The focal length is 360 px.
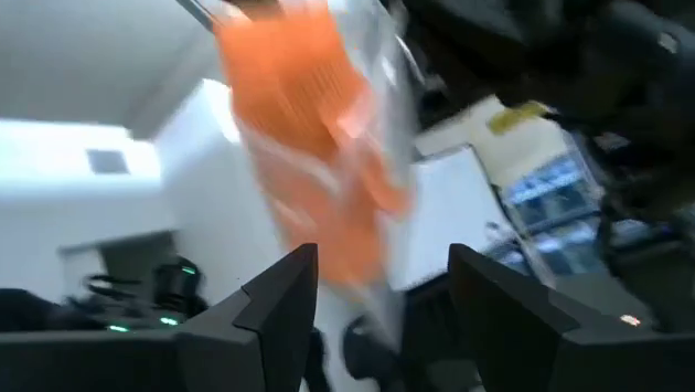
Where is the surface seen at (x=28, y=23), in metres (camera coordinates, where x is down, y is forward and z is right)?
(-0.743, 1.556, -1.381)

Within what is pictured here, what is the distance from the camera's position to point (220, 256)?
216.0cm

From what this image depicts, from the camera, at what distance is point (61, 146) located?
6.657 feet

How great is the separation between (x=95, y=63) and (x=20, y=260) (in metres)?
1.022

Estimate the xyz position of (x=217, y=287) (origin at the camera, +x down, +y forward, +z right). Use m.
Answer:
(0.552, 2.158, -0.781)

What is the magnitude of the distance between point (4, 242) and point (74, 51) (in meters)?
0.968

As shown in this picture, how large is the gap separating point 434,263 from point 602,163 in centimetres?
268.2

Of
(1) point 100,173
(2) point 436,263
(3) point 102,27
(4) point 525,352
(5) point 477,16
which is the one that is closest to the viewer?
(4) point 525,352

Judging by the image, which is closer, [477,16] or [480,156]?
[477,16]

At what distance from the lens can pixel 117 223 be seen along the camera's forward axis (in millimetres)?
2072

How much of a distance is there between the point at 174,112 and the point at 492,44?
2.409 meters

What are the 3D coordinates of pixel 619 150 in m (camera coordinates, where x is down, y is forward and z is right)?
(-0.031, 0.240, 0.185)

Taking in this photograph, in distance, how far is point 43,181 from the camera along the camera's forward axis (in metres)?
1.909

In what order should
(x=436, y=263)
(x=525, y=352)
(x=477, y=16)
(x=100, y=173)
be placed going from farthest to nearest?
(x=436, y=263) → (x=100, y=173) → (x=477, y=16) → (x=525, y=352)

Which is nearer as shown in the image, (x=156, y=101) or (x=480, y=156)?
(x=156, y=101)

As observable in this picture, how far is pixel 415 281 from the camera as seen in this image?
9.204ft

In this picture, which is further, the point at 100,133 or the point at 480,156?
the point at 480,156

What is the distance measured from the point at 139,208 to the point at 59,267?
0.509 m

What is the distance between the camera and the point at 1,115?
1.949 m

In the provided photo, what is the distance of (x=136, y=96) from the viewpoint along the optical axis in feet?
6.712

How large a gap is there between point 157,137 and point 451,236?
88.21 inches

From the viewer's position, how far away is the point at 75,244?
1.894 meters

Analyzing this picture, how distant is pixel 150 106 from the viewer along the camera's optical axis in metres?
2.136
